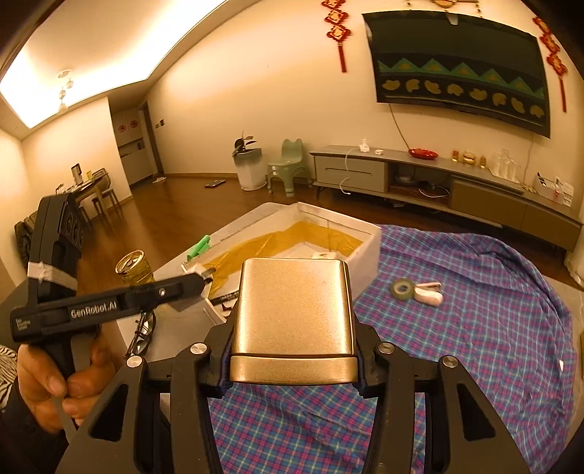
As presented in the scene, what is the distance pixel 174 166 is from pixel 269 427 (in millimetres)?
5067

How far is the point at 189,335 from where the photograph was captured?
387 mm

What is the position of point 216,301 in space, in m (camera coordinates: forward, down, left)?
(0.447, 0.115, 0.159)

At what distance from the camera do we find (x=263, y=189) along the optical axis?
8.124 ft

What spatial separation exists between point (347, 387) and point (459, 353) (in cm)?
19.9

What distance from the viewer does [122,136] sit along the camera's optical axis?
3852 mm

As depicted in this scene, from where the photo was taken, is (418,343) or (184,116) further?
(184,116)

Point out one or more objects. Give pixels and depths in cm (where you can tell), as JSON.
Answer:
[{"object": "covered television", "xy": [460, 69]}, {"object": "potted plant", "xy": [246, 144], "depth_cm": 230.6}, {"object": "white stapler", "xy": [429, 293], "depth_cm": 35.9}, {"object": "gold case", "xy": [292, 313], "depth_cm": 8.0}, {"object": "low media console", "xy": [419, 175], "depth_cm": 152.3}]

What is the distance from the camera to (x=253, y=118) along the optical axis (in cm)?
229.5

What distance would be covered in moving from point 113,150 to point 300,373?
485.0 cm

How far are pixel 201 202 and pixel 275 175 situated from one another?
3.242 ft

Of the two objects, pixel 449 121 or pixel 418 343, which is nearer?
pixel 418 343

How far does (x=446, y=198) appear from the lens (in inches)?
49.98

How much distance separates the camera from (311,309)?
81 millimetres

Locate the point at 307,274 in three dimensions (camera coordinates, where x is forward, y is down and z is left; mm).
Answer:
(89, 11, -6)

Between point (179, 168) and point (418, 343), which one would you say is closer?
point (418, 343)

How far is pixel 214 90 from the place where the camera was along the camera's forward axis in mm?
2397

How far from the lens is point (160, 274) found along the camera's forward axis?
57.7 centimetres
